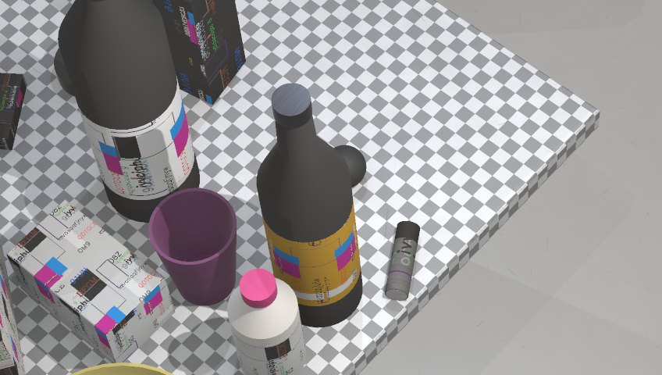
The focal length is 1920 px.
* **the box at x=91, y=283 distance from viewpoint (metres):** 1.6
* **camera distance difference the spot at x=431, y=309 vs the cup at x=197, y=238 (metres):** 0.9
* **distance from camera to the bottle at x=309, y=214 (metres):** 1.5
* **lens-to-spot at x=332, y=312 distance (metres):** 1.7
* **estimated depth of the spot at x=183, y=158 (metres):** 1.7
